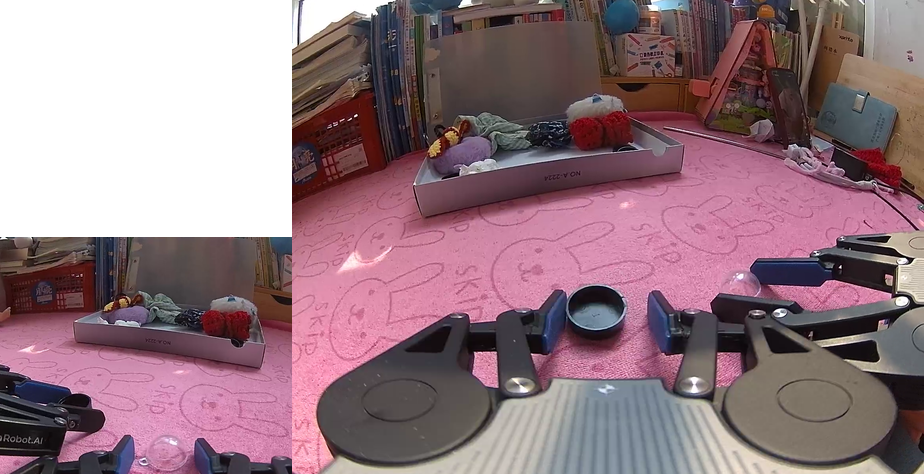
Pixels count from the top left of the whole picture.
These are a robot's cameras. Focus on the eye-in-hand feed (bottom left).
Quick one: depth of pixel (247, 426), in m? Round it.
0.19 m

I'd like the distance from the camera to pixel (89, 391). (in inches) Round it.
10 in

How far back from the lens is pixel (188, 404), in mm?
219 mm

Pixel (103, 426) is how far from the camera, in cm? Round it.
19 cm

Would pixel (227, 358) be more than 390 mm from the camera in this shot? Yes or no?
No

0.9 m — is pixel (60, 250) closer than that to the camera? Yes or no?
Yes

